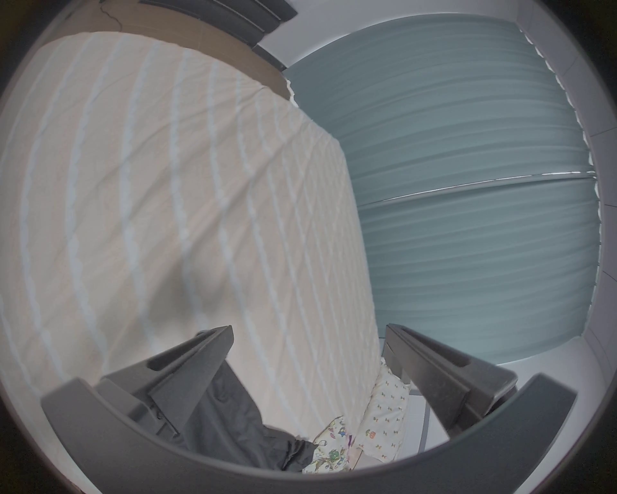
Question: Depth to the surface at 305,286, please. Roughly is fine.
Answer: 44 cm

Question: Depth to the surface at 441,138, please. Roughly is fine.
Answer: 86 cm

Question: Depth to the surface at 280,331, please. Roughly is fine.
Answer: 34 cm

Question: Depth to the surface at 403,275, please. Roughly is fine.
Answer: 123 cm

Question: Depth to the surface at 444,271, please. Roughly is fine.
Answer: 105 cm

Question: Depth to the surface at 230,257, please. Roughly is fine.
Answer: 27 cm

